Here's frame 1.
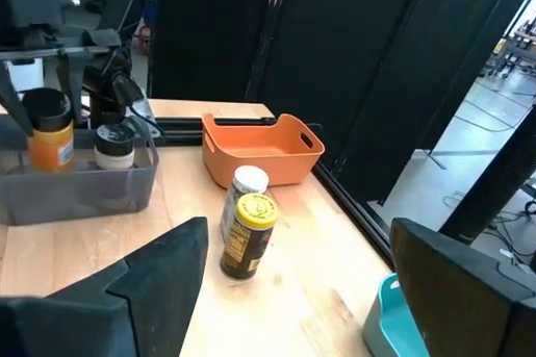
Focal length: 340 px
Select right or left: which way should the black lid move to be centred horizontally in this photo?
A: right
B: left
A
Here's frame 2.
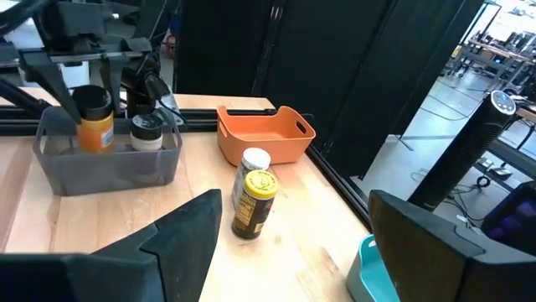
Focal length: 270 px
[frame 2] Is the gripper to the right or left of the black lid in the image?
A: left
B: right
B
